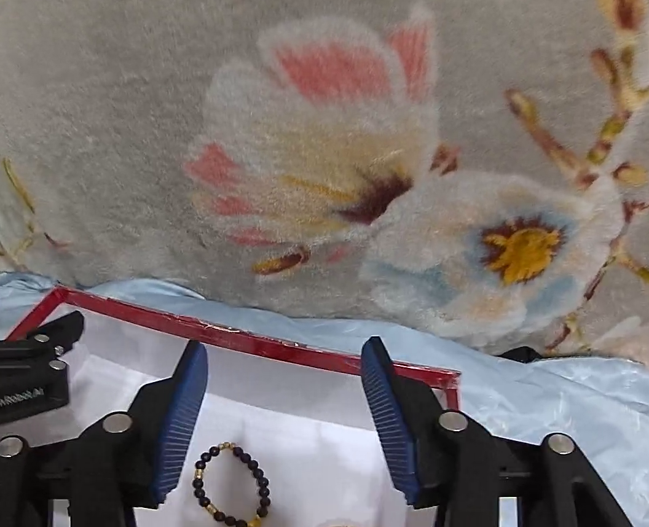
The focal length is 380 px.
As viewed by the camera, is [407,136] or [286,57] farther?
[407,136]

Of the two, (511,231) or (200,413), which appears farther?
(200,413)

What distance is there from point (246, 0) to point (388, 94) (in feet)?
0.327

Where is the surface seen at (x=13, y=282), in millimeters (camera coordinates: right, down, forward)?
(-419, 28, 391)

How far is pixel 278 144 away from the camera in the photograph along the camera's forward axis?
0.242 meters

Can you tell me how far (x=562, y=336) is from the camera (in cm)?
33.7

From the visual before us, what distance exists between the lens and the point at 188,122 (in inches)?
9.35

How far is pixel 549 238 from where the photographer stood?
9.94 inches

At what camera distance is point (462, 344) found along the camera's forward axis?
345 millimetres

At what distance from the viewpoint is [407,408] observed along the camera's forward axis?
3.41 inches

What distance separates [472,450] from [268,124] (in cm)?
21.8

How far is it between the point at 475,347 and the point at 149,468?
34.8 centimetres

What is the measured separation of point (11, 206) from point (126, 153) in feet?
0.682

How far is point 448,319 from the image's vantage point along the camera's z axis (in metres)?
0.332

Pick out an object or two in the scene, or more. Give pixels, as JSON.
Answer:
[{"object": "dark bead bracelet", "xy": [232, 486]}]

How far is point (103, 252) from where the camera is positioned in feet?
1.145

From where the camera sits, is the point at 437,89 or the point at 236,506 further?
the point at 236,506

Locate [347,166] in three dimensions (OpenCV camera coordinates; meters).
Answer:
(0.016, -0.064, 0.247)
